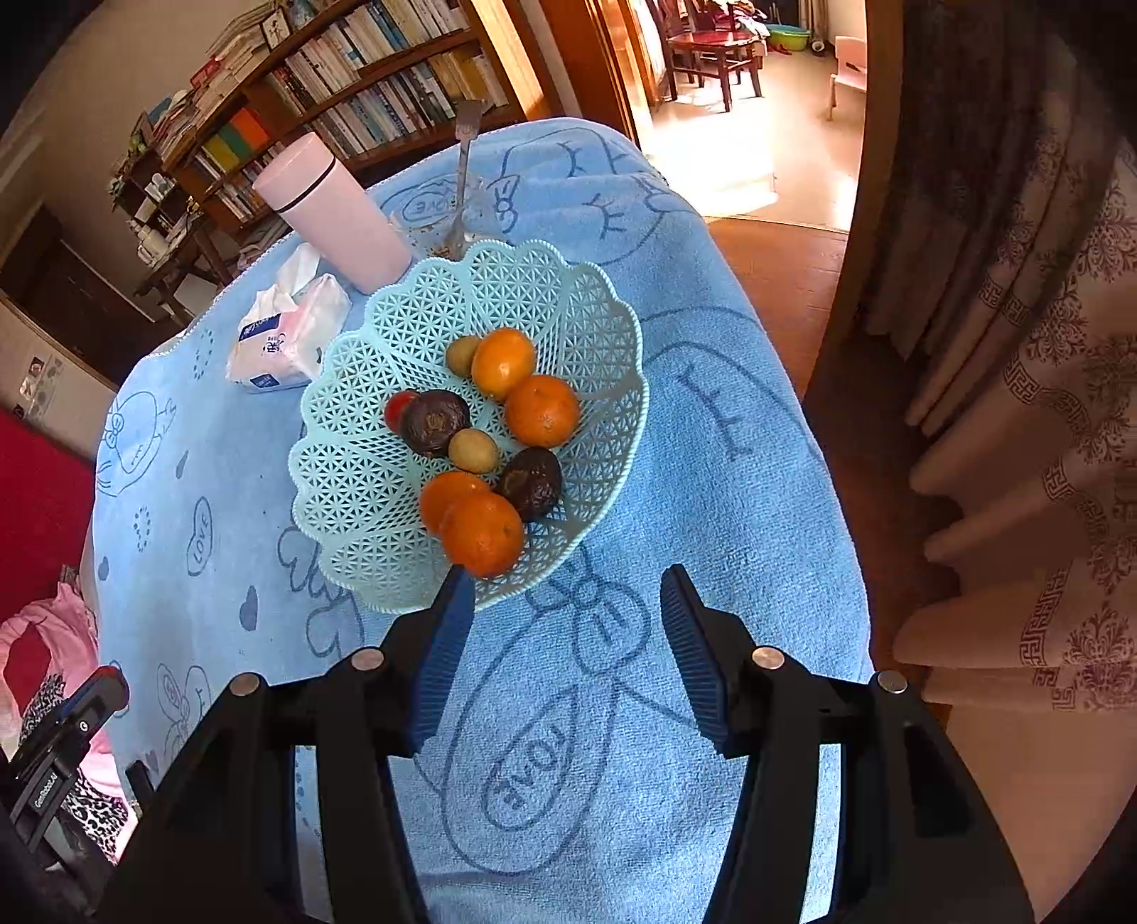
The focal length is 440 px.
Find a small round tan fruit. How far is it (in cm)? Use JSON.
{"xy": [475, 453], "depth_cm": 22.8}
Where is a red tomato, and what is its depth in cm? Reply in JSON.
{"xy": [396, 406], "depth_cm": 25.6}
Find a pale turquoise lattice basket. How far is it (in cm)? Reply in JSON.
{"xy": [357, 476], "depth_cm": 25.6}
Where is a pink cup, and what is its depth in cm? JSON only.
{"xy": [302, 184], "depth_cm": 22.6}
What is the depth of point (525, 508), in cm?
20.5
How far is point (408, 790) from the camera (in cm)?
19.3
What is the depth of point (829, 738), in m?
0.061
